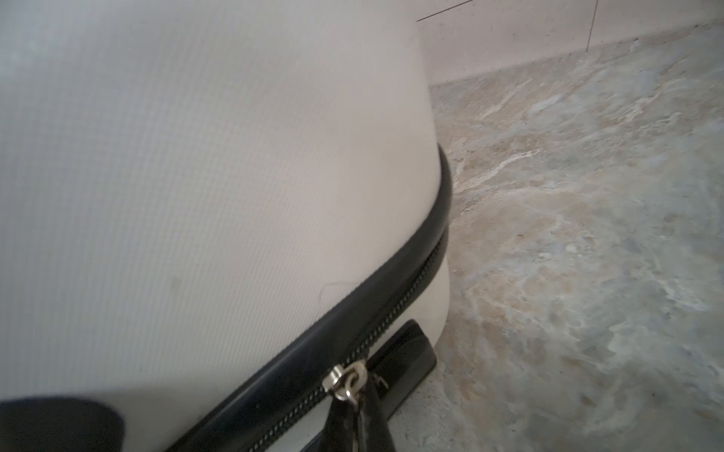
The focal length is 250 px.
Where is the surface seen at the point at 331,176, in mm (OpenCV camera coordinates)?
(-4, -15, 63)

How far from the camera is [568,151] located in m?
0.22

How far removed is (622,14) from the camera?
0.926ft

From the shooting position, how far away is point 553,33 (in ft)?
1.04

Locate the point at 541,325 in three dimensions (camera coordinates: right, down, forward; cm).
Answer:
(11.9, 4.7, 15.6)

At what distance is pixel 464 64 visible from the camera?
1.236ft

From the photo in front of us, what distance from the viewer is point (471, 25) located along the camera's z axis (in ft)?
1.12

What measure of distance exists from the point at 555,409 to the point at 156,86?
7.80 inches

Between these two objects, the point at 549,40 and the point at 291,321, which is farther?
the point at 549,40

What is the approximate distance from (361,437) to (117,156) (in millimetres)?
75

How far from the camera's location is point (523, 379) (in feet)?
0.47

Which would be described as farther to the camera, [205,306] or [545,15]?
[545,15]

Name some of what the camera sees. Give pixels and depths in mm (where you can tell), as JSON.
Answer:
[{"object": "luggage", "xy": [196, 176], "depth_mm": 48}, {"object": "silver slider", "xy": [338, 377], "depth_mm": 80}, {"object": "black handle", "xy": [404, 364]}]

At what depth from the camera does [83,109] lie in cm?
4.0

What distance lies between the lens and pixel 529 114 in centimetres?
26.4

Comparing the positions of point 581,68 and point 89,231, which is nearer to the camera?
point 89,231

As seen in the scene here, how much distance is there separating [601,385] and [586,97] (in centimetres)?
25.2

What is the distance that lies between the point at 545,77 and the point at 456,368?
0.32 metres
